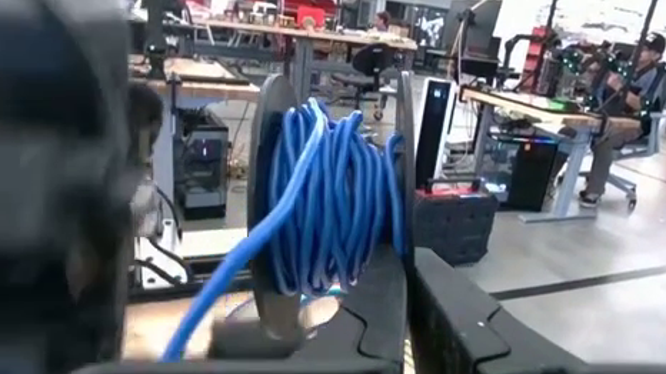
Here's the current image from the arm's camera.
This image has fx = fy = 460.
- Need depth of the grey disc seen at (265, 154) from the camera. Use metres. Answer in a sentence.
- By my estimate, the grey disc seen at (265, 154) is 0.12 metres from the camera.
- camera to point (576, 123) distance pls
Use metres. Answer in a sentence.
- Relative to the camera, point (576, 123) sits at a depth of 2.72 metres.
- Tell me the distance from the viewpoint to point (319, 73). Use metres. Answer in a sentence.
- The z-distance from the camera to point (319, 73) is 4.86 metres.
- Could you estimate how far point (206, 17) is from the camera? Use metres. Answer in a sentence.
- The range from the camera to point (206, 17) is 4.20 metres.
